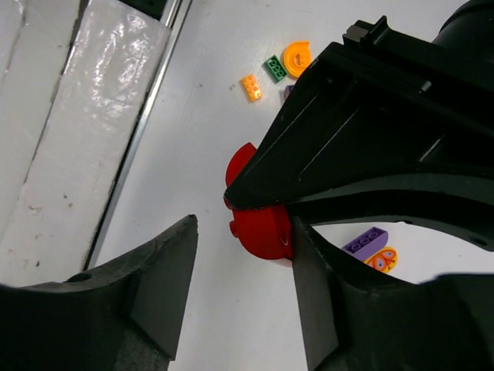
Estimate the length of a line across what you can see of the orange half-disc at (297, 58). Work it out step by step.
Real size ≈ 4.3 cm
Endpoints: (282, 62), (312, 56)
Apparent size = √((312 − 282)² + (62 − 56)²) = 31 px
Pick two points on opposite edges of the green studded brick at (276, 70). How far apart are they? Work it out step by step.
Real size ≈ 3.1 cm
Endpoints: (269, 59), (282, 79)
Apparent size = √((282 − 269)² + (79 − 59)²) = 24 px
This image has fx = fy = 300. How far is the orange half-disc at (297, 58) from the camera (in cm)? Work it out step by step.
Distance = focal length × real size ÷ apparent size = 300 × 4.3 ÷ 31 = 41.6 cm
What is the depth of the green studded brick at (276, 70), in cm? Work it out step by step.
Distance = focal length × real size ÷ apparent size = 300 × 3.1 ÷ 24 = 38.8 cm
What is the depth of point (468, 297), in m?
0.032
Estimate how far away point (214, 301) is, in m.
0.421
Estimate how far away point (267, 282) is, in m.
0.438
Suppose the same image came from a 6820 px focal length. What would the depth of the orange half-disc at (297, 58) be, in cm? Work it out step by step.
Distance = focal length × real size ÷ apparent size = 6820 × 4.3 ÷ 31 = 946.0 cm
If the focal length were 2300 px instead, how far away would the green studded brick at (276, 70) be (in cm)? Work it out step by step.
Distance = focal length × real size ÷ apparent size = 2300 × 3.1 ÷ 24 = 297.1 cm
